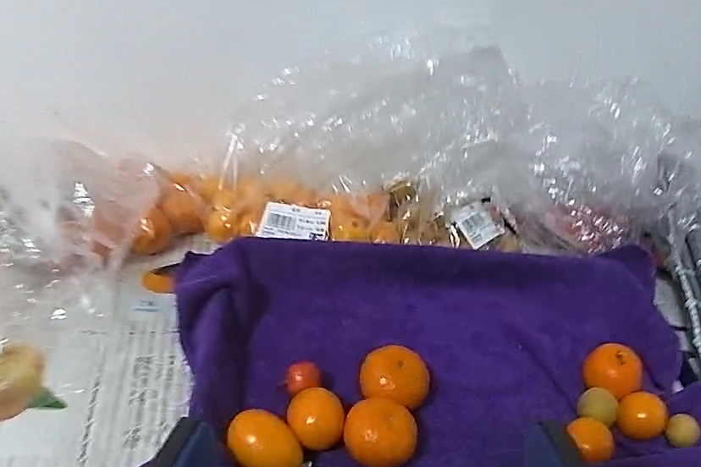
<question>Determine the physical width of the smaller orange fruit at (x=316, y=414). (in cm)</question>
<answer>3.0 cm</answer>
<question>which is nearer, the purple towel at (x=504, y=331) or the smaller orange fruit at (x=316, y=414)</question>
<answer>The smaller orange fruit</answer>
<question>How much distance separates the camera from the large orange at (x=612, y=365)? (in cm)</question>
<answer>31.9 cm</answer>
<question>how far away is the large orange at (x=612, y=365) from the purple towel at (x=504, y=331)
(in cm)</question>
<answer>9.1 cm</answer>
